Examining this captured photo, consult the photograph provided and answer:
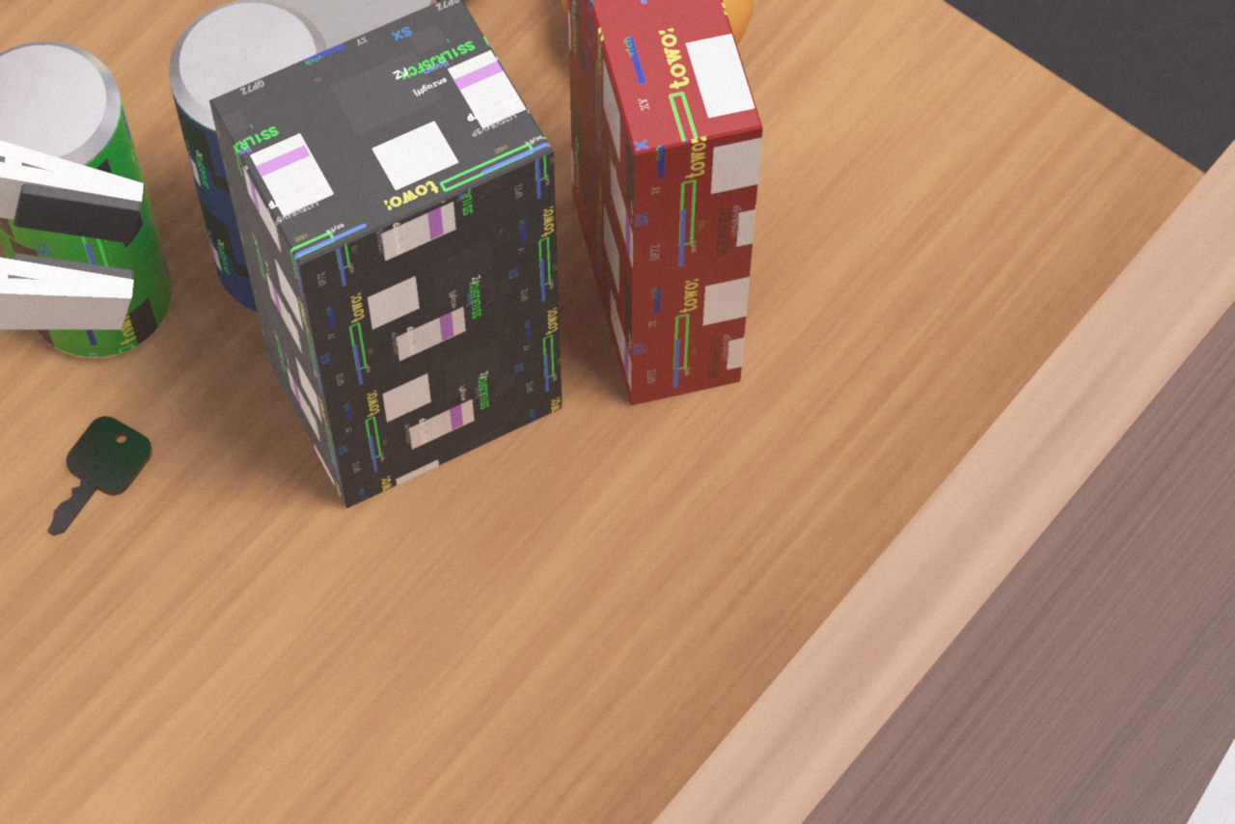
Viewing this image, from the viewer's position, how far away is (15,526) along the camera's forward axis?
1.026 m

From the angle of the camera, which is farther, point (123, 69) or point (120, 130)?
point (123, 69)

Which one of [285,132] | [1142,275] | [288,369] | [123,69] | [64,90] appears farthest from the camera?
[123,69]

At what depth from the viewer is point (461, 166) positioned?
0.885 meters

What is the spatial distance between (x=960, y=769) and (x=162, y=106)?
1.841ft

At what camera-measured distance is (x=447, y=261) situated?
91.3cm

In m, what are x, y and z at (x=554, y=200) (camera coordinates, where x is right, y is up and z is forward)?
(-0.020, 0.067, 0.914)

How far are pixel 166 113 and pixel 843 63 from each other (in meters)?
0.259

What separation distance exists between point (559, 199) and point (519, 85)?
5.3 centimetres

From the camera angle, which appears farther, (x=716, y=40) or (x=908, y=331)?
(x=908, y=331)

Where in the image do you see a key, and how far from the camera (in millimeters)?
[101, 466], 1033 millimeters

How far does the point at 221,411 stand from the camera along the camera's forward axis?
104.6 cm

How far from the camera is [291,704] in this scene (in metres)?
0.997

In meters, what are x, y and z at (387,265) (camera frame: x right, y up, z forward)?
(-0.071, 0.045, 0.897)

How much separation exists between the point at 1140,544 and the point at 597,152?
0.364 metres

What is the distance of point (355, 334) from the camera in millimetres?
924

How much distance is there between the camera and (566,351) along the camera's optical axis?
1057 millimetres

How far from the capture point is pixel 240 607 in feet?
3.322
